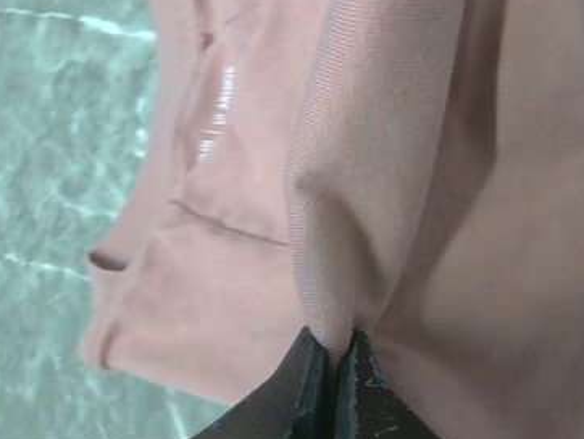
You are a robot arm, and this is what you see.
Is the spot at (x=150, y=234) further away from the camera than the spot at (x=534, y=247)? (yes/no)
Yes

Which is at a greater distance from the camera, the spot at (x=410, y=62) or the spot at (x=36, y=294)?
The spot at (x=36, y=294)

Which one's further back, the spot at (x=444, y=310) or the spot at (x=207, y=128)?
The spot at (x=207, y=128)

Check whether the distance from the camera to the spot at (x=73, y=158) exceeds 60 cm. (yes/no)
No

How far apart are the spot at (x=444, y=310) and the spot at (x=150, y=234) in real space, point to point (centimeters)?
~15.8 cm

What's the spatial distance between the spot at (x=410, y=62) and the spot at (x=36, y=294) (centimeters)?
~28.0 cm

